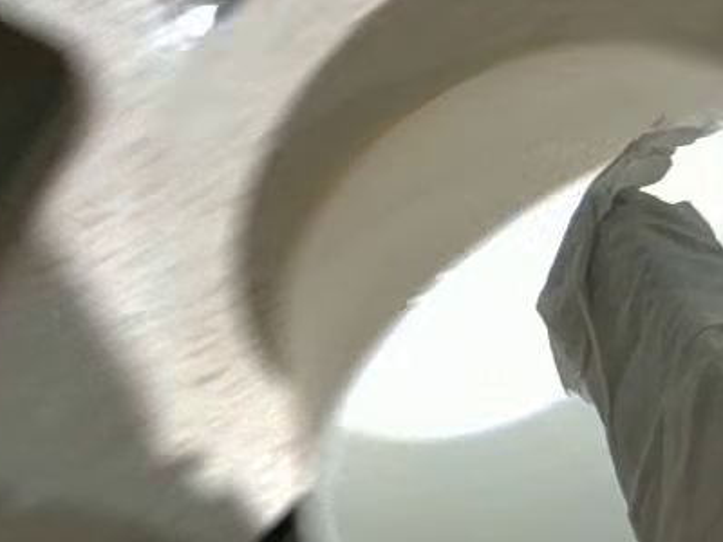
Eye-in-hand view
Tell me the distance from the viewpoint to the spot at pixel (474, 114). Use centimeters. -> 22.0 centimeters
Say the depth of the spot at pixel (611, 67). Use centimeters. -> 22.8 centimeters
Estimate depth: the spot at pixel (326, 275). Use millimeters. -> 223 millimeters
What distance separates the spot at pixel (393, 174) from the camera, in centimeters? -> 21.9 centimeters
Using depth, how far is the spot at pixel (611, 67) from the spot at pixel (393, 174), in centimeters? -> 4.4 centimeters
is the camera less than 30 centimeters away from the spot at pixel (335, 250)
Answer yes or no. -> yes
